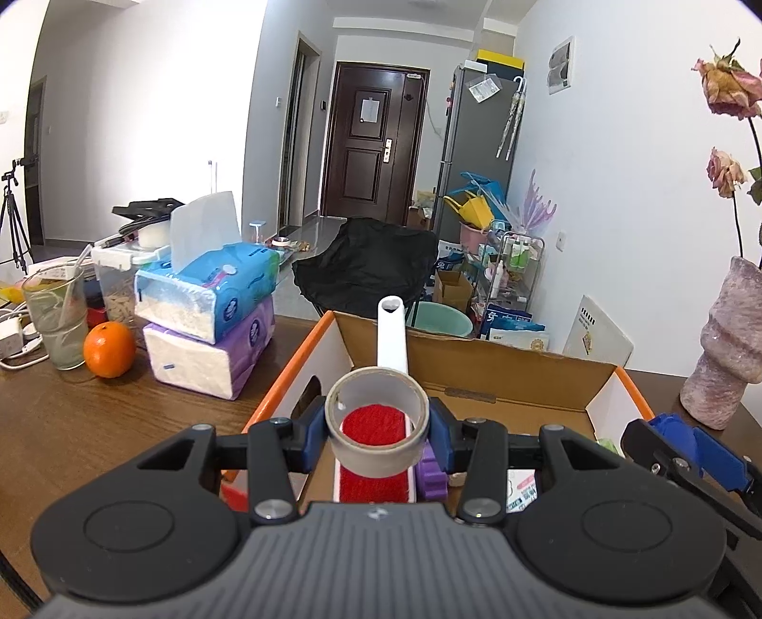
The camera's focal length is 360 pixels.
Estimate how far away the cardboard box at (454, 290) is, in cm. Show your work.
Real size ≈ 22.9 cm
Endpoints: (435, 285), (471, 295)
Size in the image = √((471 − 435)² + (295 − 285)²) = 37 px
Distance = focal length × real size / size in the image = 360 × 22.9 / 37 = 222.8 cm
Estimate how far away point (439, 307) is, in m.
1.989
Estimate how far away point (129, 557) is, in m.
0.037
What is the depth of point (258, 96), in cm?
216.1
